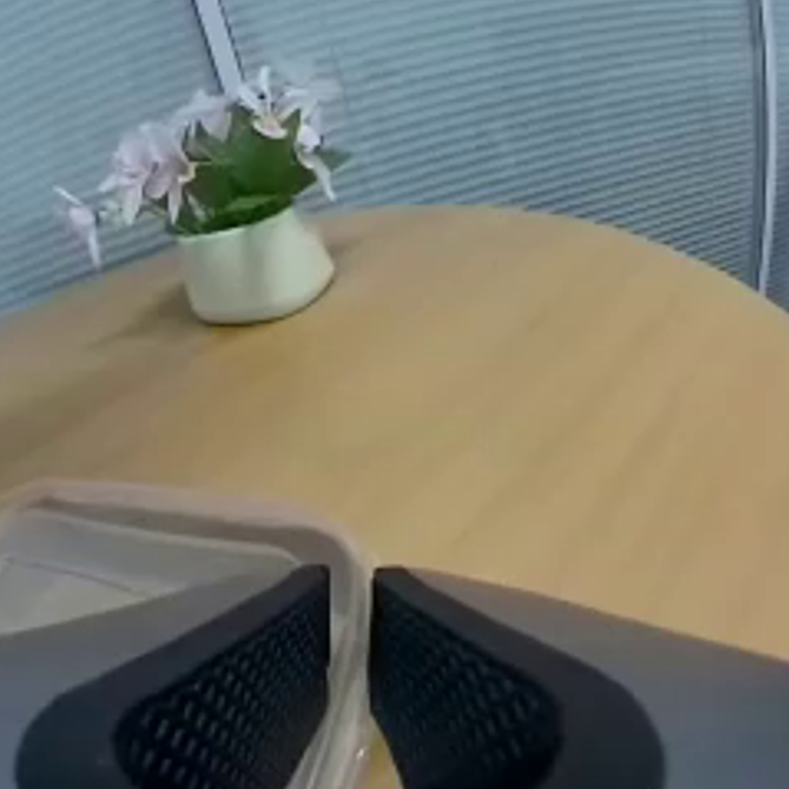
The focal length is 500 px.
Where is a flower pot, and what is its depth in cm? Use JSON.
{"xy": [262, 272], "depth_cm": 37.3}
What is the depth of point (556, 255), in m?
0.372
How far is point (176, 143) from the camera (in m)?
0.323
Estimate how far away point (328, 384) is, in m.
0.290
